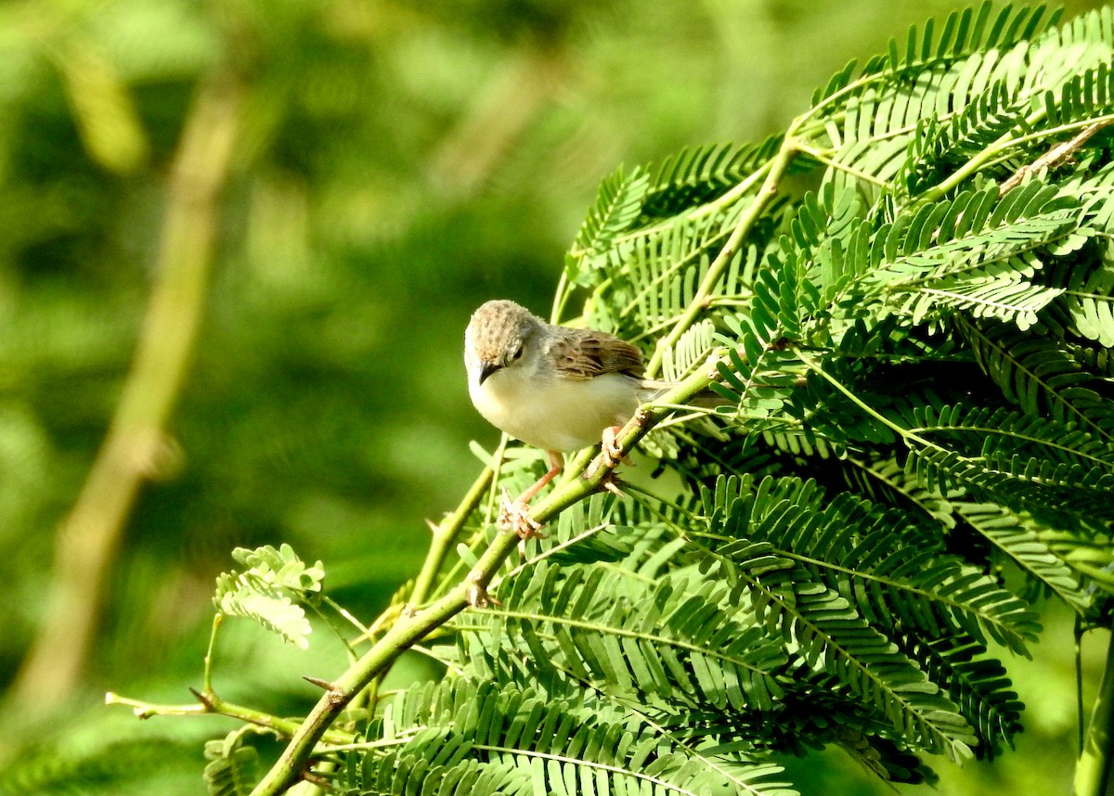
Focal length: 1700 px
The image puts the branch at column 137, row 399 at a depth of 92.7 cm.
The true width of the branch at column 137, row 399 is 2.8 cm.
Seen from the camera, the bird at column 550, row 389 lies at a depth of 57.3 cm.
